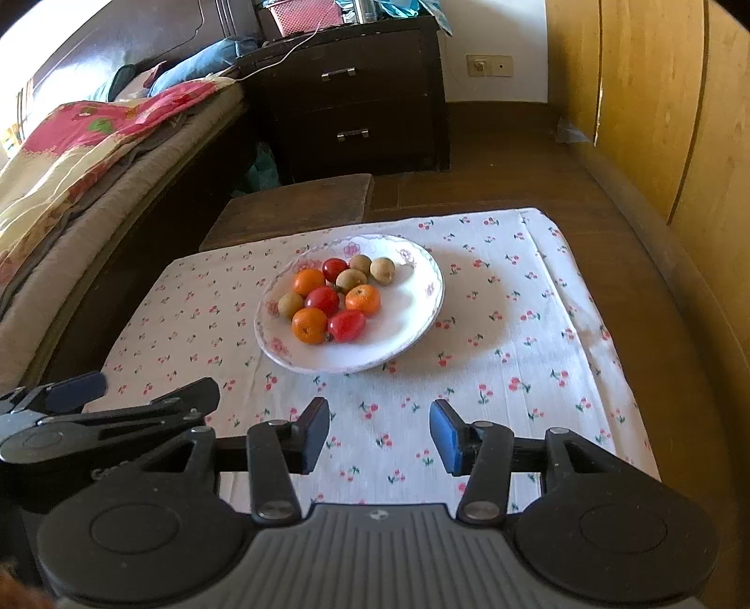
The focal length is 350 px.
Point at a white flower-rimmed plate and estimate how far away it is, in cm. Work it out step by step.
Location: (412, 301)
Endpoints: (254, 330), (443, 280)
Span in the image = √((443 − 254)² + (330 − 280)²) = 196 px
Physical span ≈ 18.4 cm
Depth = focal length × physical span ÷ span in the image = 350 × 18.4 ÷ 196 = 32.9 cm
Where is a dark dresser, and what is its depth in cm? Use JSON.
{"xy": [357, 100], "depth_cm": 83.7}
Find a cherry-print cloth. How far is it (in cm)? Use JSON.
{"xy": [519, 350], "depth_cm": 28.6}
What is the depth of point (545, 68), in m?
0.96
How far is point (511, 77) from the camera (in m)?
1.02
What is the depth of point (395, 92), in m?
0.81
